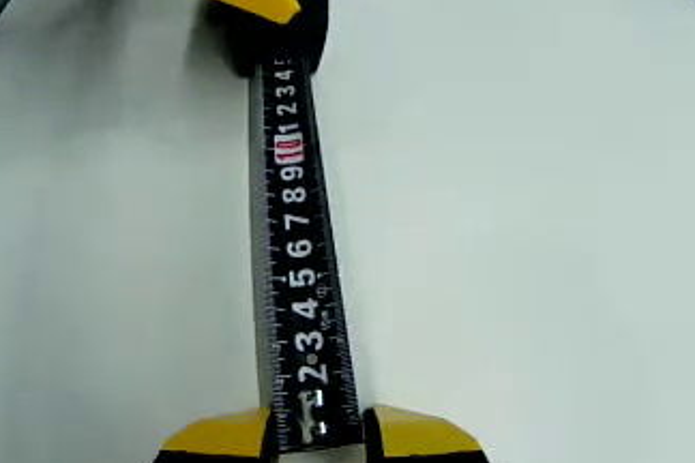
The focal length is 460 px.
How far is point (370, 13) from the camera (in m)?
0.23
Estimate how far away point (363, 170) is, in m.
0.17
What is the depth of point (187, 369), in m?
0.13
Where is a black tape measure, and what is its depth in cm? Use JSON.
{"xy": [301, 322], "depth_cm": 12.7}
